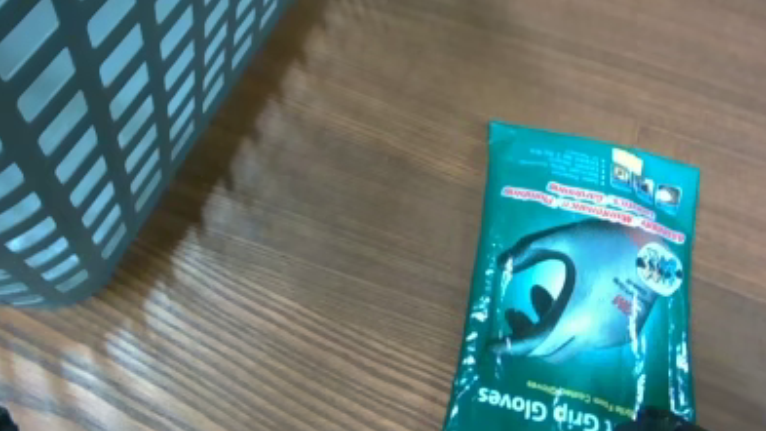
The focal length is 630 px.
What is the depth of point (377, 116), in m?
0.44
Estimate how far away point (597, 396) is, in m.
0.34
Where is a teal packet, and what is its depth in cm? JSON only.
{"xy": [574, 350], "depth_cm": 35.4}
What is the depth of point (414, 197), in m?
0.41
